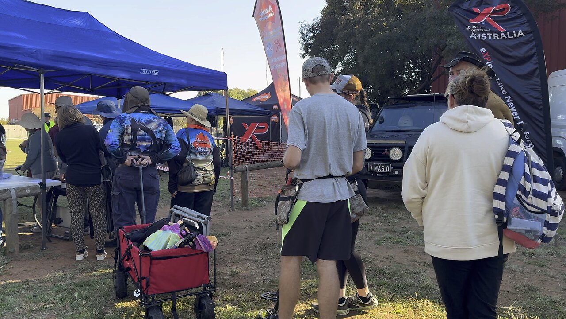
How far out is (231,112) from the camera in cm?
1477

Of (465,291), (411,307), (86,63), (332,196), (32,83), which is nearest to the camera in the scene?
(465,291)

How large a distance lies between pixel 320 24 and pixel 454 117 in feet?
55.0

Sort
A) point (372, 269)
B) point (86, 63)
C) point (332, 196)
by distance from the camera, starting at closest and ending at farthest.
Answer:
point (332, 196) < point (372, 269) < point (86, 63)

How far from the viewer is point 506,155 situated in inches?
77.4

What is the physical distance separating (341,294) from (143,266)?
153cm

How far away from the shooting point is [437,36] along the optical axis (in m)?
13.5

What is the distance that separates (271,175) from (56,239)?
8.28m

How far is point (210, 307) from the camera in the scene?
3.06m

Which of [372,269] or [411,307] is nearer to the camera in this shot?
[411,307]

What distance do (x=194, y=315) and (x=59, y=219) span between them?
139 inches

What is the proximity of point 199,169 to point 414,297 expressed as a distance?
243 cm

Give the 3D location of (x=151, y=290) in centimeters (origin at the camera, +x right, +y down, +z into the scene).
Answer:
(-92, 92, 292)

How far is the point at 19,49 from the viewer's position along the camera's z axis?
4.65 m

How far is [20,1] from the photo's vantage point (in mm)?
6090

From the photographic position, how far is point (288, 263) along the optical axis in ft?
8.70

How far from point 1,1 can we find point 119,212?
379 centimetres

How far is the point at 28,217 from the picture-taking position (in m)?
7.14

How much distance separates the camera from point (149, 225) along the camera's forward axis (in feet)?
11.6

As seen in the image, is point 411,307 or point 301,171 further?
point 411,307

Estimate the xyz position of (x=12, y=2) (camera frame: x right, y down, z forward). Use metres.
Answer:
(-3.81, -2.21, 5.88)

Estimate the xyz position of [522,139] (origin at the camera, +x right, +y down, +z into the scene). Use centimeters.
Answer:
(115, -10, 202)

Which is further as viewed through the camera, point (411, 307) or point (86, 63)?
point (86, 63)
